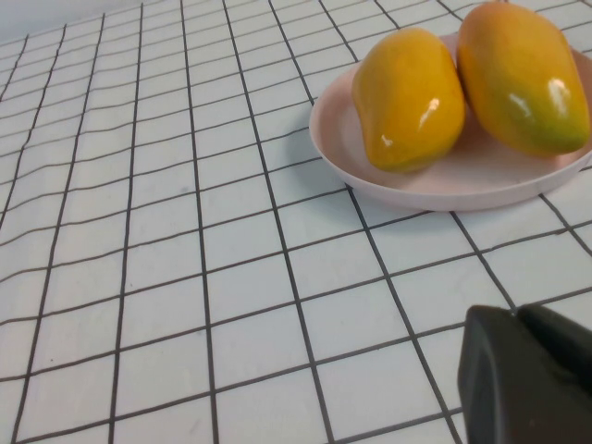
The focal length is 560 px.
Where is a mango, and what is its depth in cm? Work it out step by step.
Pixel: (405, 87)
Edge pixels: (358, 112), (460, 87)
Size in pixels = √((460 − 358)² + (112 − 87)²) = 105 px
Actual size ≈ 6.0 cm
Distance = focal length × actual size / size in pixels = 560 × 6.0 / 105 = 32.0 cm
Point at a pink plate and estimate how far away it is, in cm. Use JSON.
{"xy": [490, 176], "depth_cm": 32.8}
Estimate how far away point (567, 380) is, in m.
0.083
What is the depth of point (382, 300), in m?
0.281
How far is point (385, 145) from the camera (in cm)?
30.9
